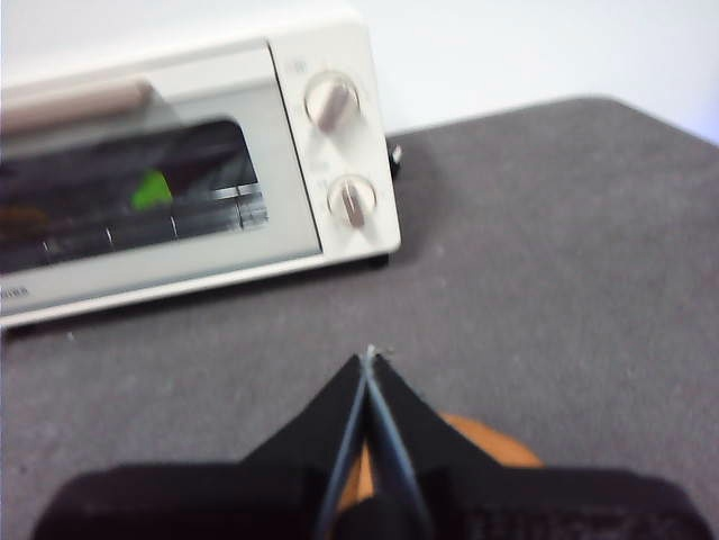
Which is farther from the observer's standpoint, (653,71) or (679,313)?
(653,71)

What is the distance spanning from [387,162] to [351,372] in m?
0.27

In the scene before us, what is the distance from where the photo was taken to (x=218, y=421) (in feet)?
1.04

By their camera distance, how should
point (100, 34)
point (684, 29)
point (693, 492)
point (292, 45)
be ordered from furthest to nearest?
point (684, 29) → point (100, 34) → point (292, 45) → point (693, 492)

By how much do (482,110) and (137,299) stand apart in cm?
54.8

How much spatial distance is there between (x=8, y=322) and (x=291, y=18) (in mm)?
316

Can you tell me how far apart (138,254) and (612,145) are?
0.51 meters

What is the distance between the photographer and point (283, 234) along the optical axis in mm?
389

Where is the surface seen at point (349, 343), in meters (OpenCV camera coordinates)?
(-0.013, 0.053, 0.359)

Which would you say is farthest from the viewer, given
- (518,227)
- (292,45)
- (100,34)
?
(100,34)

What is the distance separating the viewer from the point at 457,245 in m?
0.45

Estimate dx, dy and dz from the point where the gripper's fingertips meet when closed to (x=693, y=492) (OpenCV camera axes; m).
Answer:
(0.151, 0.078, 0.101)

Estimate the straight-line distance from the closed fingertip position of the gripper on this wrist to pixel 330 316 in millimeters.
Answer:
255

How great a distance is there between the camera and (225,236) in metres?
0.38

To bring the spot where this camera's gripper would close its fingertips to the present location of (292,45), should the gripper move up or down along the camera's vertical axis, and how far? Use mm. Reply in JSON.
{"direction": "up", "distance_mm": 166}

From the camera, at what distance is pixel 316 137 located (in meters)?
0.35

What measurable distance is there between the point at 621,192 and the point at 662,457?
0.30 metres

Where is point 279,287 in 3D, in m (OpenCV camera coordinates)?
(-0.076, 0.016, 0.433)

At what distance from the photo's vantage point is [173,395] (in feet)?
1.12

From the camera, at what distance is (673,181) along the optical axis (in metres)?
0.48

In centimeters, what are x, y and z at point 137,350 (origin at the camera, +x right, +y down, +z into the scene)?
(-17.6, 6.3, 38.8)

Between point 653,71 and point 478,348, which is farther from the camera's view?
point 653,71

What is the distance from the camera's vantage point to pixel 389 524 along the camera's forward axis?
9.8cm

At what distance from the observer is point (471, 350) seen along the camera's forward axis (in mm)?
335

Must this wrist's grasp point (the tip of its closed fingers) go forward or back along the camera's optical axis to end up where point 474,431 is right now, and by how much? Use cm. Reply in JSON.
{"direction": "forward", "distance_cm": 12.6}

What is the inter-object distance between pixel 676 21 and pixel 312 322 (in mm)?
676
